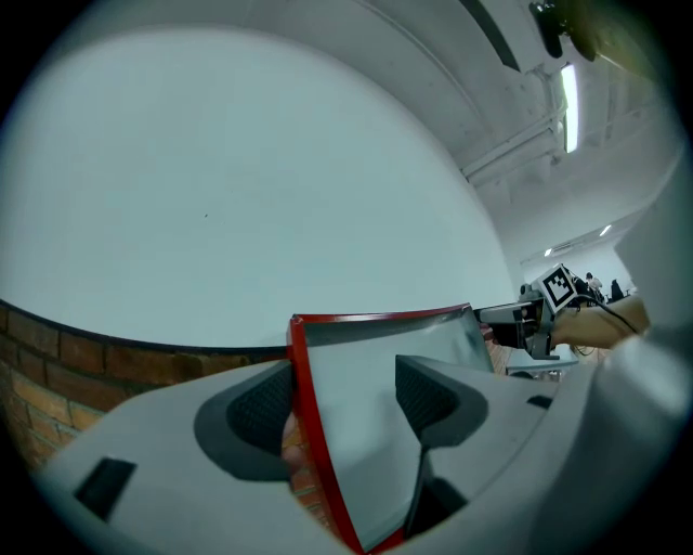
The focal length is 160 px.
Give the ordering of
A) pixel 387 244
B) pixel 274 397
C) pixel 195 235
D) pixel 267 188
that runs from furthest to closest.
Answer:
1. pixel 387 244
2. pixel 267 188
3. pixel 195 235
4. pixel 274 397

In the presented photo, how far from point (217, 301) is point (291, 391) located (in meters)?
0.079

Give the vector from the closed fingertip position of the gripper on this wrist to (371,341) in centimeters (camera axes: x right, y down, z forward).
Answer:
(1.7, 0.9, 4.4)

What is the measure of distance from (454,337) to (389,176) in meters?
0.333

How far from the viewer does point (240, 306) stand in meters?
0.106

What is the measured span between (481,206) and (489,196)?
1.057 metres

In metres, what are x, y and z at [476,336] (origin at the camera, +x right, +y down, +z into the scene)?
(0.265, 0.119, 0.271)

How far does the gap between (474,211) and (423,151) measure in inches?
25.78

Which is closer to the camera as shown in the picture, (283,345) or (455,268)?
(283,345)

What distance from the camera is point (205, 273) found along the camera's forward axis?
97 millimetres

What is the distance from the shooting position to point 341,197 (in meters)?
0.198

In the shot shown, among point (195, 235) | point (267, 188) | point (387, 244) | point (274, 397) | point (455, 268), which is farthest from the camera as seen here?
point (455, 268)

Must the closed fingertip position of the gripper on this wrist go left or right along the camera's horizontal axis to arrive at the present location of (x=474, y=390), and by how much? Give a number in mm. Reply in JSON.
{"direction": "right", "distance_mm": 38}

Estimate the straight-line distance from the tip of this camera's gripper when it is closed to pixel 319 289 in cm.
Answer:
6.4

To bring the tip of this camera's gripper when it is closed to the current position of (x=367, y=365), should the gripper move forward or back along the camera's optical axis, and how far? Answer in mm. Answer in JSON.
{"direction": "forward", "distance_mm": 30}

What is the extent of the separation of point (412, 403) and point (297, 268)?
0.420 feet

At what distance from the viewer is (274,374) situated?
0.067m

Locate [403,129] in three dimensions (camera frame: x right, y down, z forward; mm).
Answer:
(261, -684, 578)

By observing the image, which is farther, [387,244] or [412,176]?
[412,176]

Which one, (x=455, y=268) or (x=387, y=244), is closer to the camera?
(x=387, y=244)

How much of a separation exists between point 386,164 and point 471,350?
429mm

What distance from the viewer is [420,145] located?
25.00 inches

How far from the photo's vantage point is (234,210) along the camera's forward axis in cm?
12.0

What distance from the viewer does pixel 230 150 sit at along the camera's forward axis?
128mm

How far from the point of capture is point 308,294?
0.138m

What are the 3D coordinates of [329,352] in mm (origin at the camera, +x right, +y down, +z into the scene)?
(-15, 65, 135)

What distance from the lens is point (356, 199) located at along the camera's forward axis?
0.214 metres
